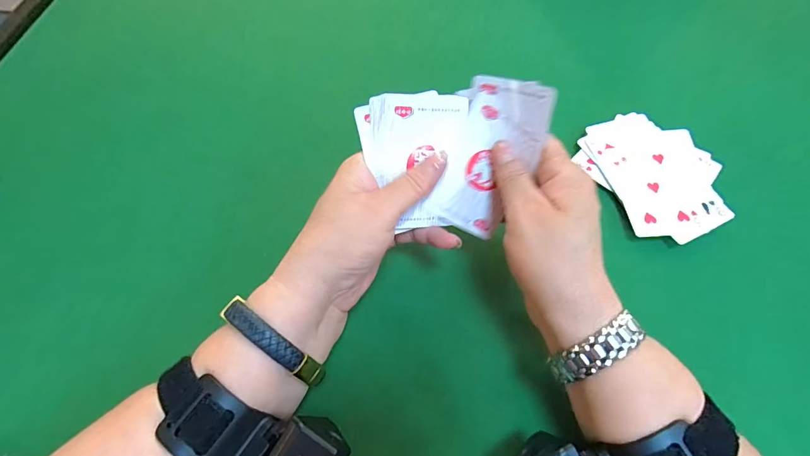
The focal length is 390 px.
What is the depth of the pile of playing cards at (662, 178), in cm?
33.6
